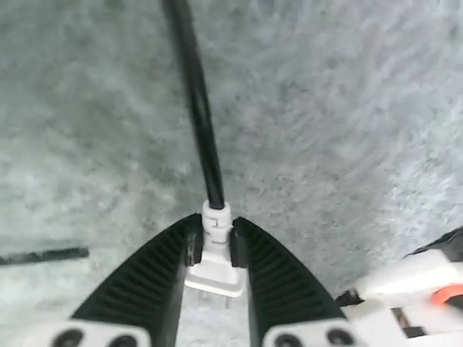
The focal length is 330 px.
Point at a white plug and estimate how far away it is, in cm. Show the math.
Position in the image: (214, 276)
Endpoints: (213, 292), (231, 213)
Size in the image = sqrt((231 - 213)^2 + (292 - 213)^2) = 81 px
Physical size ≈ 3.1 cm
Distance = focal length * physical size / size in the image = 330 * 3.1 / 81 = 12.6 cm
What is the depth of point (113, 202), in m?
0.129
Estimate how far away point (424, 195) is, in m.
0.164
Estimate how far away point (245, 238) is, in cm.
11.7
